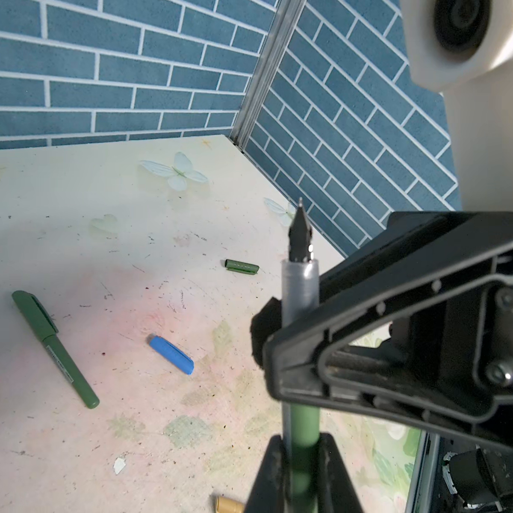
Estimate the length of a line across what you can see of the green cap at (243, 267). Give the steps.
Actual span ≈ 5.8 cm
Opposite edges: (224, 263), (258, 271)
Span in the image = √((258 - 224)² + (271 - 263)²) = 35 px
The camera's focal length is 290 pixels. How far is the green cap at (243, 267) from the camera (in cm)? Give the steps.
Depth = focal length × actual span / span in the image = 290 × 5.8 / 35 = 48.1 cm
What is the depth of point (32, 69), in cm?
35.7
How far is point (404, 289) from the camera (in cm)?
7.8
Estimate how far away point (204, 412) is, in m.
0.332
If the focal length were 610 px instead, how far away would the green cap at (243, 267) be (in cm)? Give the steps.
Depth = focal length × actual span / span in the image = 610 × 5.8 / 35 = 101.1 cm
